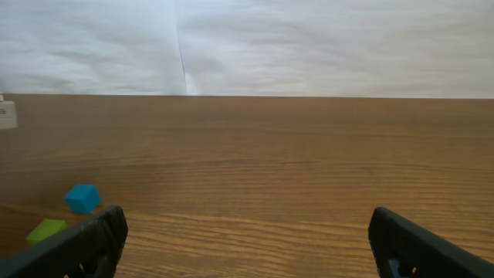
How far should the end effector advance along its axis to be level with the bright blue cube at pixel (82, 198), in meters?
Around 0.17 meters forward.

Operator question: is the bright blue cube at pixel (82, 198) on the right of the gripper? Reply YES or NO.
NO

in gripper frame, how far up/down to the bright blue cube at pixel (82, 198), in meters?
It's 0.14 meters down in the gripper's frame.

